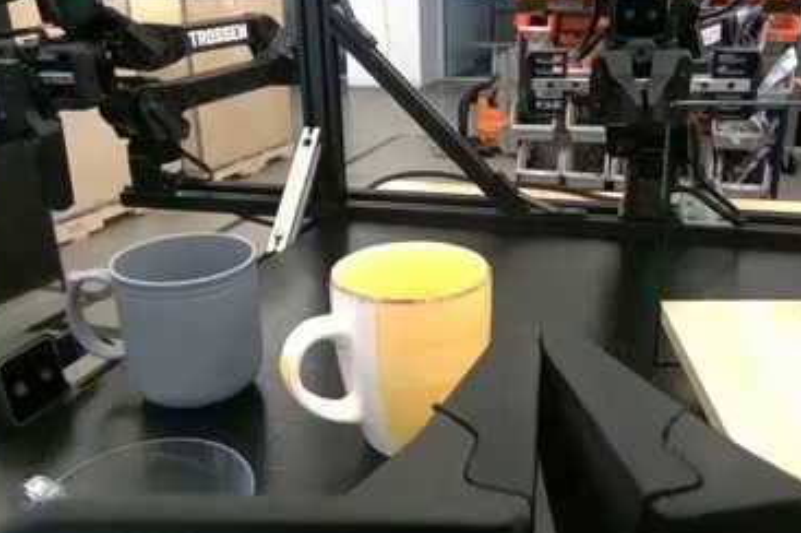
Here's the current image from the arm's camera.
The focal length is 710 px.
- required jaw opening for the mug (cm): 12
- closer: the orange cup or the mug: orange cup
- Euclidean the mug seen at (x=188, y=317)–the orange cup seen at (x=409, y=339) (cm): 15
